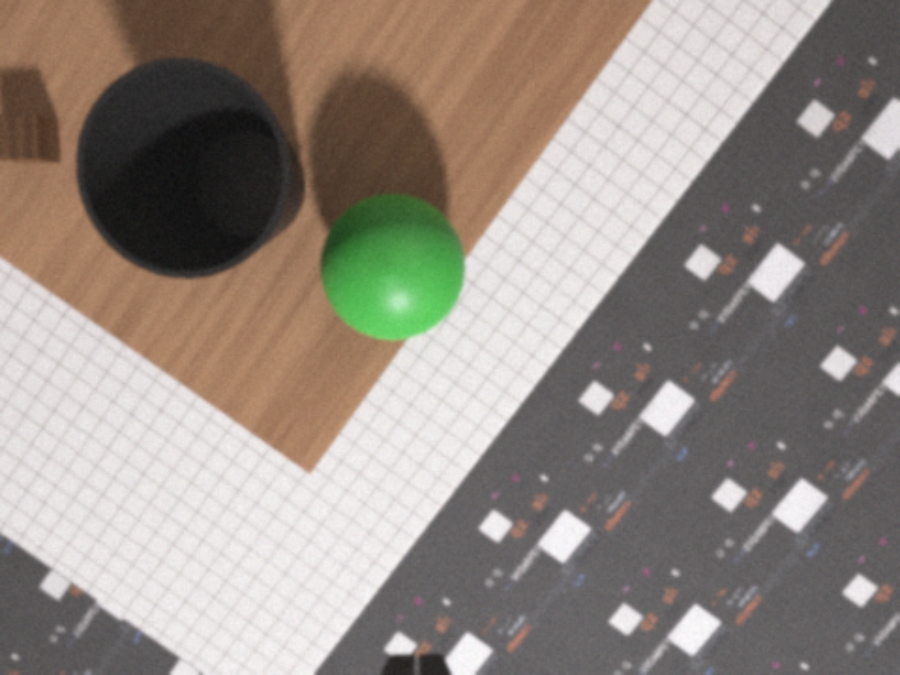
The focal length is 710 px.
Query: For the next grasp on the cup, shift left or shift right?
Result: left
Query: For the next grasp on the block, shift left or shift right?
Result: left
Query: For the next grasp on the point at x=357, y=180, shift left or shift right?
Result: left
